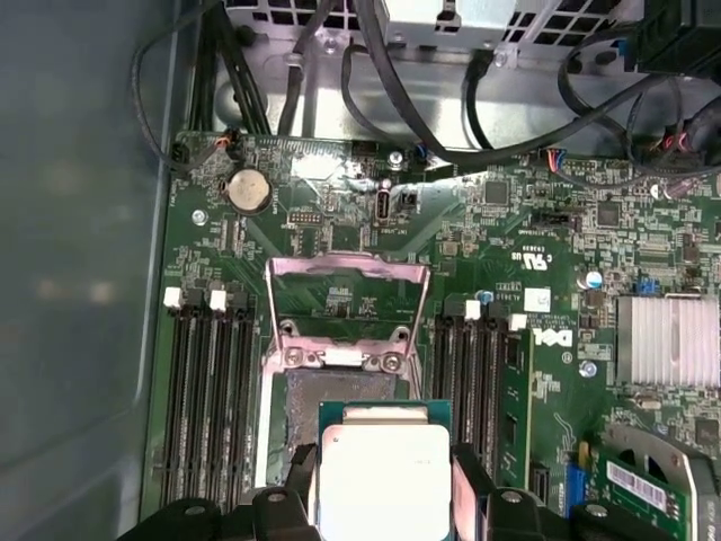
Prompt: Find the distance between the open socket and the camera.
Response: 0.211 m.

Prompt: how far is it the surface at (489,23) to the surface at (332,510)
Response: 0.169 m.

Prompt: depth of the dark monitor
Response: No dark monitor in view, so I can't say.

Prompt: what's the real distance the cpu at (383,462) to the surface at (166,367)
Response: 0.121 m.

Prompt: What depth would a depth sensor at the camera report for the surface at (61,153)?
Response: 0.142 m.

